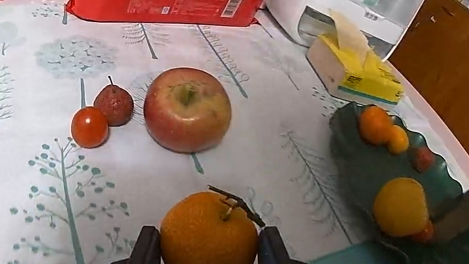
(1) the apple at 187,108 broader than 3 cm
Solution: Yes.
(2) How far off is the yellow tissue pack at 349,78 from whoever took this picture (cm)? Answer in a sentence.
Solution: That's 37.9 cm.
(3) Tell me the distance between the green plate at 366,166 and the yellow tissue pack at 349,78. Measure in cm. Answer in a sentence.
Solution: That's roughly 13.3 cm.
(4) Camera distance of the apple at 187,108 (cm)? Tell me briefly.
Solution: Approximately 21.6 cm.
